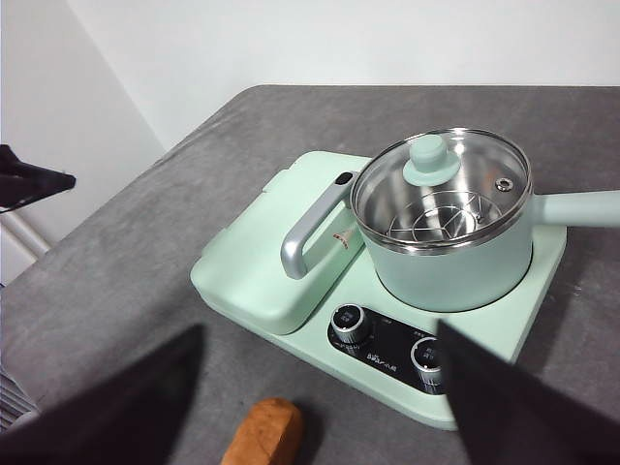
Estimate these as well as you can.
For my lab report, what is the width of the lid? Report lengths in centimetres. Round it. -> 15
The lid — depth? Report lengths in centimetres. Round it. -> 38
